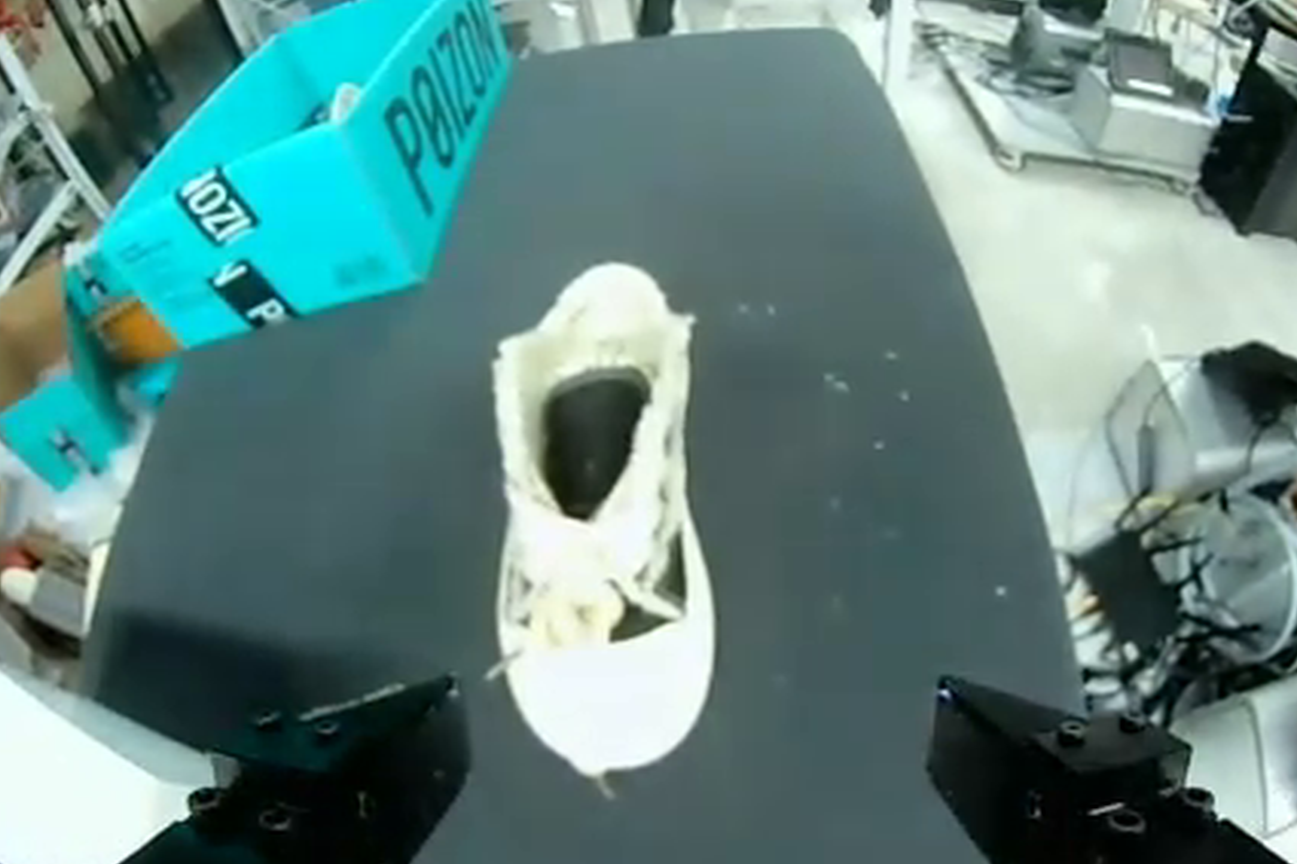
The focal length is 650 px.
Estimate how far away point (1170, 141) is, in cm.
139.4
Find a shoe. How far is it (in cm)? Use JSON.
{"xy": [605, 630], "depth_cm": 24.5}
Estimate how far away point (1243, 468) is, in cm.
75.0
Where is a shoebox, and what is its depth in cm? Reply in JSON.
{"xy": [282, 206], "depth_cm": 36.3}
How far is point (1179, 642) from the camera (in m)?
0.806
